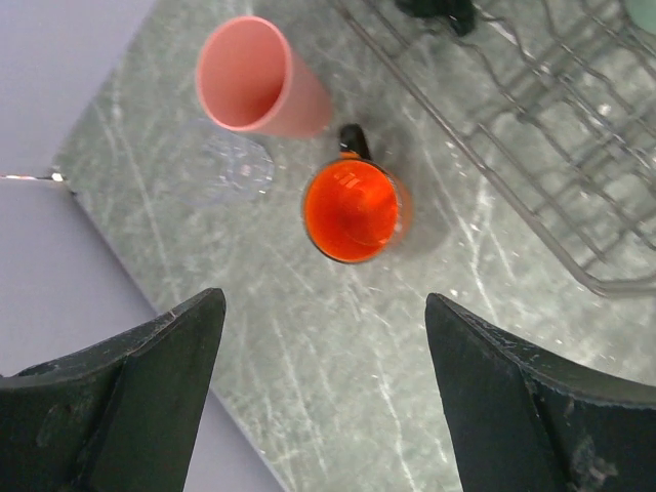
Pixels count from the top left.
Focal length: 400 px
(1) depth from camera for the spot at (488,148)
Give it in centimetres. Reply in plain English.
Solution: Looking through the camera, the spot at (488,148) is about 37 centimetres away.
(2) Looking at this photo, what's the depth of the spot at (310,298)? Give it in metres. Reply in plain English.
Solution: In camera coordinates, the spot at (310,298) has a depth of 0.45 metres.
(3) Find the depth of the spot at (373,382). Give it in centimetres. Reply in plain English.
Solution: Measured from the camera, the spot at (373,382) is 44 centimetres away.
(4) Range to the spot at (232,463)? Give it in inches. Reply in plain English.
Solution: The distance from the camera to the spot at (232,463) is 20 inches.
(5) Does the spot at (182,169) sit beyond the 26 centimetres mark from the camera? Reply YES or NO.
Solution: YES.
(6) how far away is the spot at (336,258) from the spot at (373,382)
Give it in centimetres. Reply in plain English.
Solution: Measured point to point, the spot at (373,382) and the spot at (336,258) are 17 centimetres apart.
